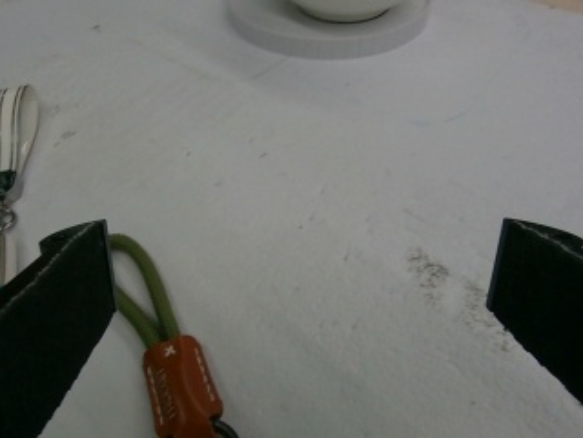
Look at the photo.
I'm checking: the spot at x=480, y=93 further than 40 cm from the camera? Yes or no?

no

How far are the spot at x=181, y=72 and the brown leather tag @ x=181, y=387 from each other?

around 22.6 cm

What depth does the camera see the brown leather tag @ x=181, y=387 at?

around 13.8 cm

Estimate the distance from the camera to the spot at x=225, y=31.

around 31.9 cm

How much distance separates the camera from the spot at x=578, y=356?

around 7.7 cm

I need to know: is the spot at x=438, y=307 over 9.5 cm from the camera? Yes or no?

yes

